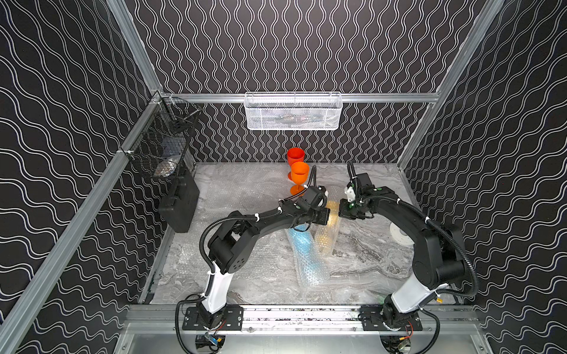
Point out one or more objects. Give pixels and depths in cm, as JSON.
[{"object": "red plastic wine glass", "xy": [296, 154], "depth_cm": 108.4}, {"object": "bubble wrapped orange glass", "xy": [274, 265], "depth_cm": 87.8}, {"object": "black wire mesh basket", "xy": [159, 148], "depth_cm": 95.5}, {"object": "black speaker box", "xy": [178, 208], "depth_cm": 83.0}, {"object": "white wire mesh basket", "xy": [283, 108], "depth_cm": 61.0}, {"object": "aluminium frame corner post", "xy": [146, 65], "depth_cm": 83.0}]
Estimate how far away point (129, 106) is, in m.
0.782
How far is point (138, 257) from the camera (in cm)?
82.5
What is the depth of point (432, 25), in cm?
76.5
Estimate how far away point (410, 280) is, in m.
0.575
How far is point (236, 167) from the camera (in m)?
1.208
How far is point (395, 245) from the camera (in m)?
0.932
